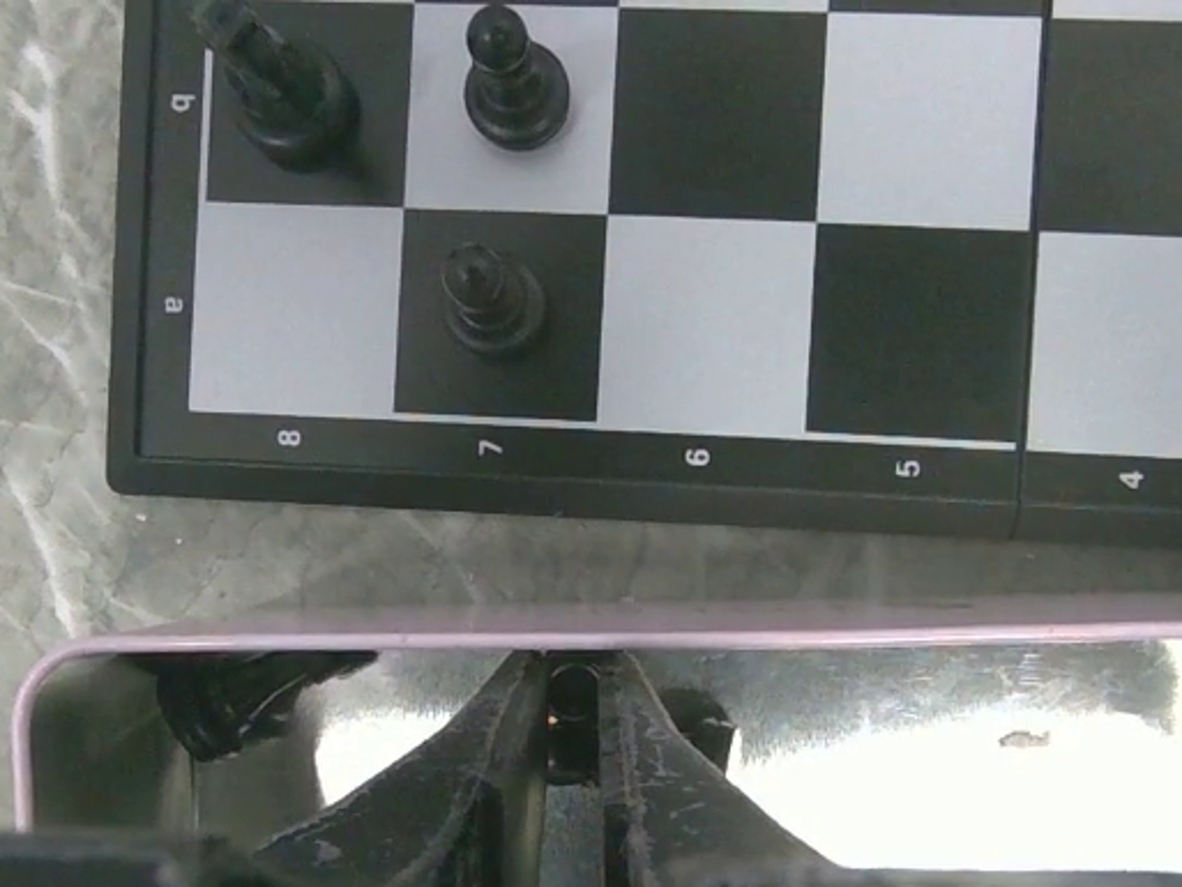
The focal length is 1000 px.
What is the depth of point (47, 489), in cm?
17.5
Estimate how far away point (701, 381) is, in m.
0.152
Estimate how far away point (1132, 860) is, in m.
0.164
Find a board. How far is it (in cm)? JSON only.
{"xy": [1077, 270], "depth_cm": 14.8}
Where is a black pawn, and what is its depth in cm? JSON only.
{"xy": [514, 86], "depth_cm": 14.2}
